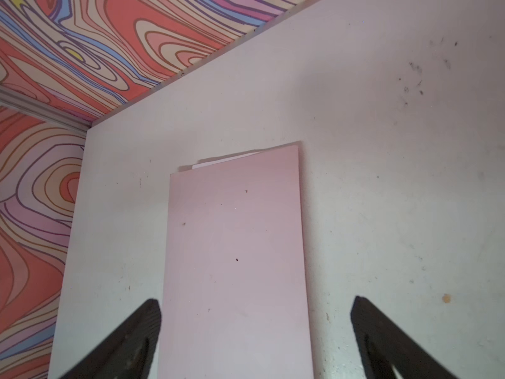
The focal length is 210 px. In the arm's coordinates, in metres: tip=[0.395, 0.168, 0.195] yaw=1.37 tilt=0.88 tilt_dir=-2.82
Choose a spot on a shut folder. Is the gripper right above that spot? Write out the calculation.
Shut folder: at (234, 262)
Where the gripper would land: (331, 274)
Offset right in the image ≈ -0.135 m
Offset up in the image ≈ 0.009 m
Image right, in the arm's axes = (cos(yaw), sin(yaw)) = (cos(1.37), sin(1.37)) = (0.199, 0.980)
Image up, in the arm's axes = (-sin(yaw), cos(yaw)) = (-0.980, 0.199)
Move = offset right × image right + offset up × image up = -0.135 × (0.199, 0.980) + 0.009 × (-0.980, 0.199) = (-0.036, -0.131) m
New position = tip + move = (0.395, 0.168) + (-0.036, -0.131) = (0.359, 0.037) m
Length of the move = √((-0.036)² + (-0.131)²) = 0.136 m
Lined up (within 0.02 m)? 0.136 ≥ 0.02, so no
